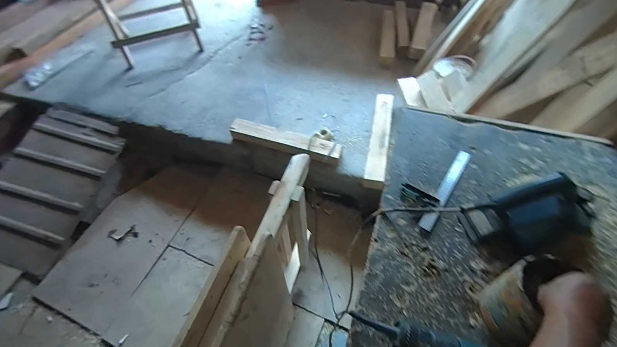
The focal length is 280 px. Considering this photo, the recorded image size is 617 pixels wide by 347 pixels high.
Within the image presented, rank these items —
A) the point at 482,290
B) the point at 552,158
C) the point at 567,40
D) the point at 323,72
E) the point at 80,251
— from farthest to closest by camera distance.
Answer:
1. the point at 323,72
2. the point at 80,251
3. the point at 567,40
4. the point at 552,158
5. the point at 482,290

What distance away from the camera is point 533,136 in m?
0.848

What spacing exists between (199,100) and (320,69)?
861mm

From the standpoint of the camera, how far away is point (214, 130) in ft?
5.368

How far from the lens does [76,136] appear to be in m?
1.832

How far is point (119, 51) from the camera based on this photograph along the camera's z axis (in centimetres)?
216.9

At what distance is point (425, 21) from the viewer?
6.647 ft

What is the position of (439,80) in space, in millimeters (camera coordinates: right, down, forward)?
(680, -481, 1445)

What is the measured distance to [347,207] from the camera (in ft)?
5.048

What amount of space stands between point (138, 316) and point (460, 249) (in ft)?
4.877

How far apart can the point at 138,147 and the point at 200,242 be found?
29.68 inches

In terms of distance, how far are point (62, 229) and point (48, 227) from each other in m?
0.123

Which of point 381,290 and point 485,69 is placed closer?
point 381,290

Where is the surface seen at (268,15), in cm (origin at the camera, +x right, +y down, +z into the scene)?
(-34.8, -138.8, 245.3)

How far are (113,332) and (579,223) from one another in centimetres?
177.8

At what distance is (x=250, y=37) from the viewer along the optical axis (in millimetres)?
2327

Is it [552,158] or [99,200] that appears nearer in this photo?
[552,158]

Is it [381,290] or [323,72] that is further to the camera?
[323,72]

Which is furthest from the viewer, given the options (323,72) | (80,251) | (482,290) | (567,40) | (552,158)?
(323,72)

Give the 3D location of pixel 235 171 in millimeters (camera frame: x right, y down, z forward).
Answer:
(-459, -11, 1768)

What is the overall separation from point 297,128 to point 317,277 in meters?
0.812

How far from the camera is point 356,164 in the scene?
1.465 meters

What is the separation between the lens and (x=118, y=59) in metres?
2.196
